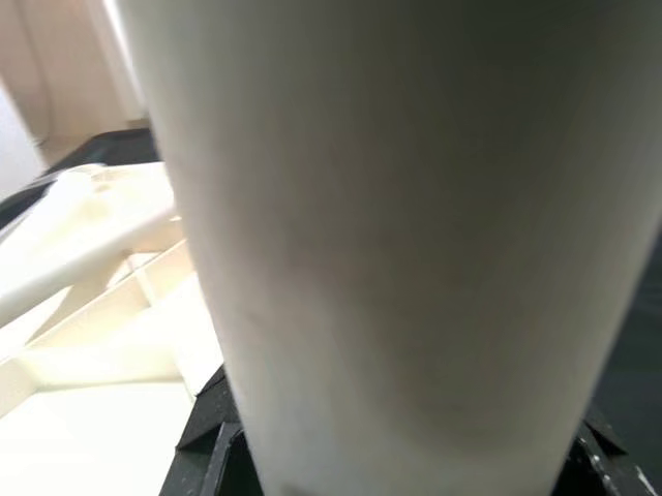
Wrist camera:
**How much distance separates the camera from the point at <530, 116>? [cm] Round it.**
4 cm

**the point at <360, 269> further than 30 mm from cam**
Yes

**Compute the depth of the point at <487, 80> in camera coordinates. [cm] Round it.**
4 cm

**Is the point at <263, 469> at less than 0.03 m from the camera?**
No

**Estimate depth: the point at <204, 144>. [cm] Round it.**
5 cm

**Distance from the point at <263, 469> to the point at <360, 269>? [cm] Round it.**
4 cm

